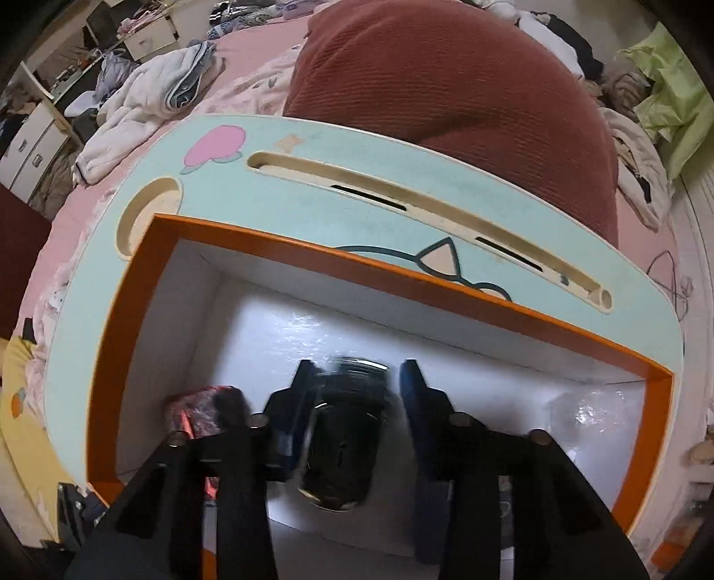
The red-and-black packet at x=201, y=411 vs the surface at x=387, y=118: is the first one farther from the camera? no
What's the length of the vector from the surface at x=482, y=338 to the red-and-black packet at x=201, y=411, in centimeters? 13.7 cm
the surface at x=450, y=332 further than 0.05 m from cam yes
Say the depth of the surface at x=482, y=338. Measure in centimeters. 11.2 cm
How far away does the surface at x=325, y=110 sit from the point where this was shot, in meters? 0.169 m
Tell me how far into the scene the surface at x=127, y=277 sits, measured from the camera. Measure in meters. 0.084 m
